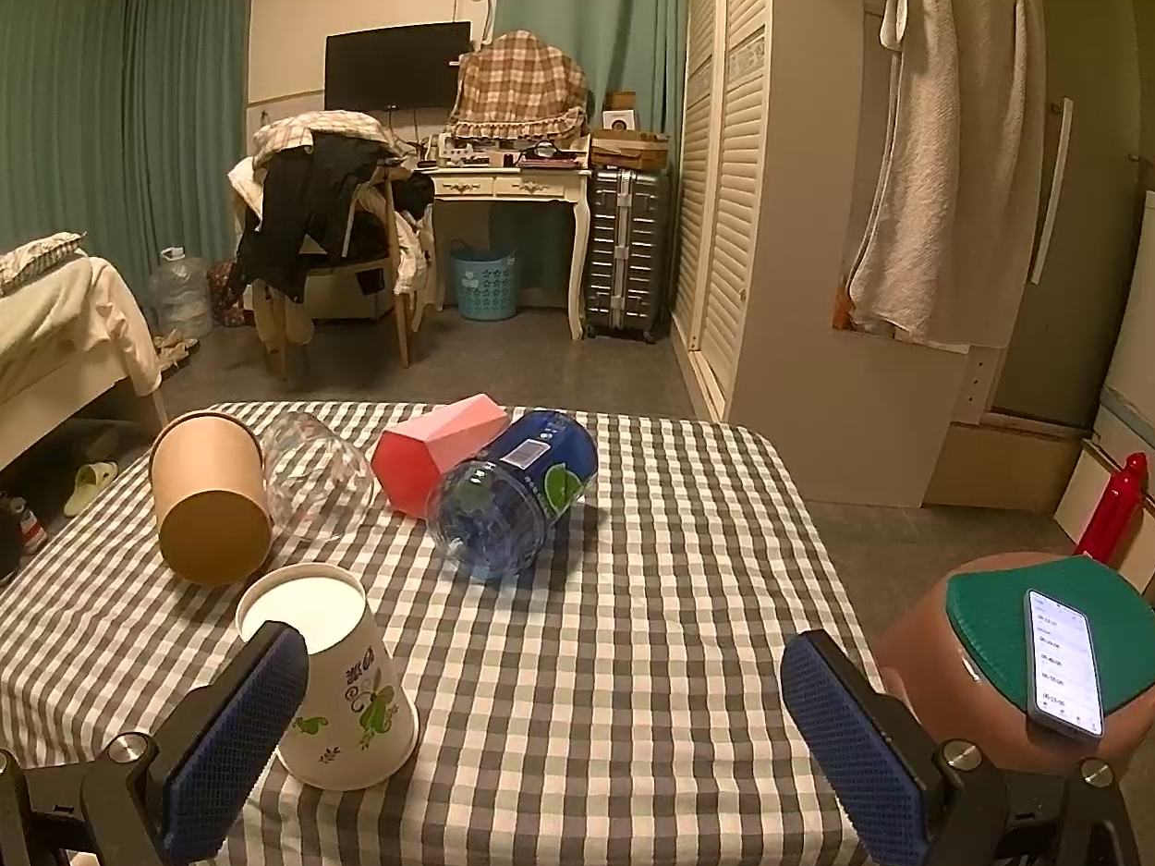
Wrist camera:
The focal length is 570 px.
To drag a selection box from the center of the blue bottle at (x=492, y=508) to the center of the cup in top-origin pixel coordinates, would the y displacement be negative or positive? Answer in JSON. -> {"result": "positive"}
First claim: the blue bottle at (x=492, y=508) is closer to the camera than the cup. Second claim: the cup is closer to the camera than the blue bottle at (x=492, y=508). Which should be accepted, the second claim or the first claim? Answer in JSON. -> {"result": "the second claim"}
